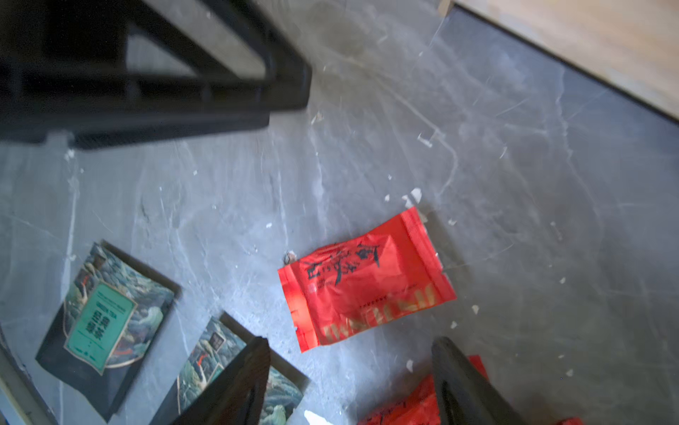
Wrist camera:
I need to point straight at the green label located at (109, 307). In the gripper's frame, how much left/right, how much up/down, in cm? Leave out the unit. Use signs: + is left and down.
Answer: +17.4, +4.6
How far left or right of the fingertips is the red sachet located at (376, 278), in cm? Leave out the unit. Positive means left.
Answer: -1.7
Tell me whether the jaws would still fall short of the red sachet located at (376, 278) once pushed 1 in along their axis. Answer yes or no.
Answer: yes
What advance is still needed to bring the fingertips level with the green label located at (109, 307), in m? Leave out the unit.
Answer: 0.063
